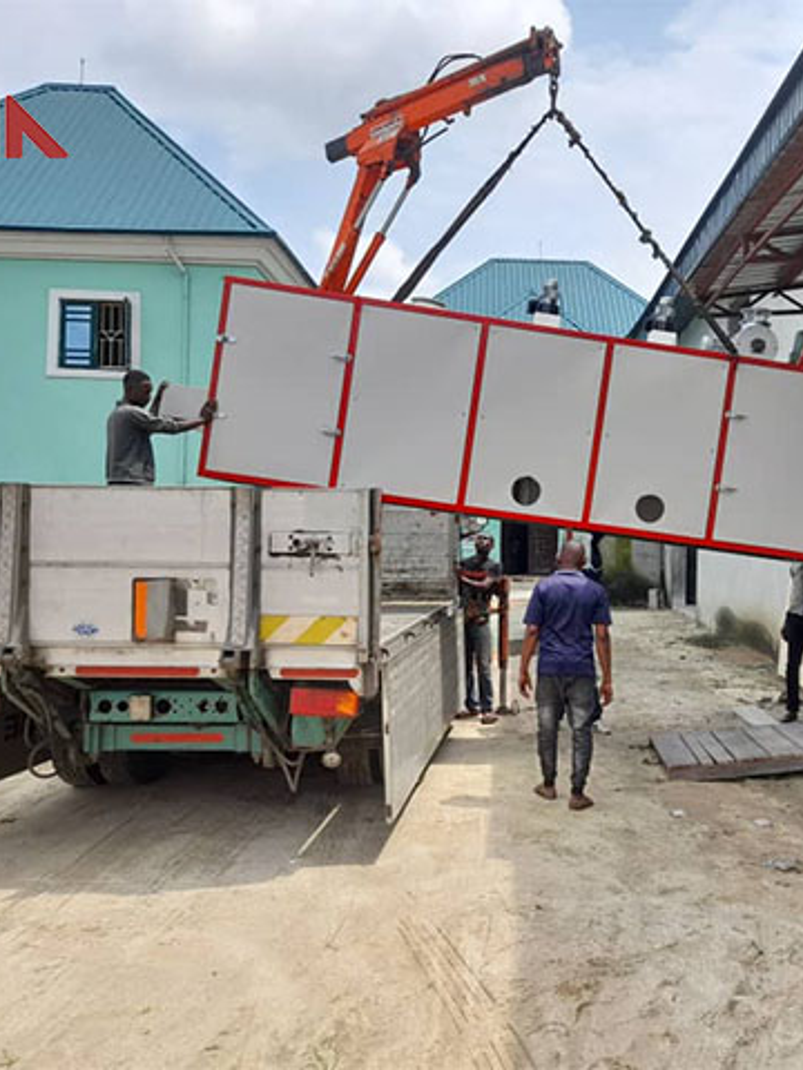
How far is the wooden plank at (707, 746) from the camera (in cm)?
737.1
